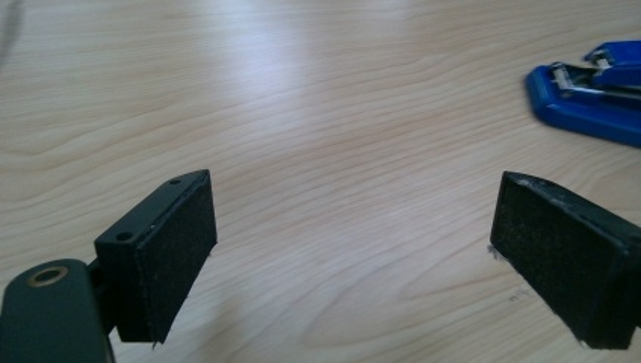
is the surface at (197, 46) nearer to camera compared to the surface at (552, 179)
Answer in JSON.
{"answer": false}
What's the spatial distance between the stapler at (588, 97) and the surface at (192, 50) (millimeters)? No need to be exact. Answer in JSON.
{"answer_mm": 231}
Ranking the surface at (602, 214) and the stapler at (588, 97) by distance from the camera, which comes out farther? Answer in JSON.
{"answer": "stapler at (588, 97)"}
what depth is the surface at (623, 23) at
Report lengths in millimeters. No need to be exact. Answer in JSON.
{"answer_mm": 285}
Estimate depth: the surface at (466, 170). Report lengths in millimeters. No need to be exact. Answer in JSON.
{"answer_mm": 164}
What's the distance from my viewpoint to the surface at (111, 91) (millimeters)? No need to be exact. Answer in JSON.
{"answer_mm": 173}
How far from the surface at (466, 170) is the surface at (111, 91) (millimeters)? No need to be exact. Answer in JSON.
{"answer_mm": 189}
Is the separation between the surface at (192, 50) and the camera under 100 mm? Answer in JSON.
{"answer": false}
